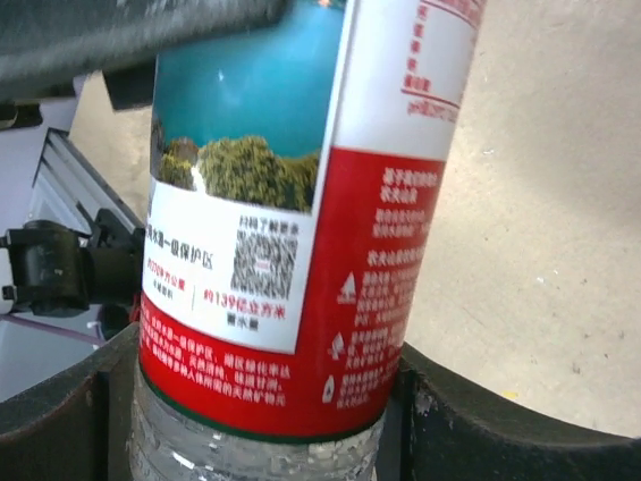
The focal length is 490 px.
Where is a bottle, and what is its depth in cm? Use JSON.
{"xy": [306, 108], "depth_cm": 7.5}
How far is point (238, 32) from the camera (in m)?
0.072
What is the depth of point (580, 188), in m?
0.274
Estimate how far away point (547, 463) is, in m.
0.051
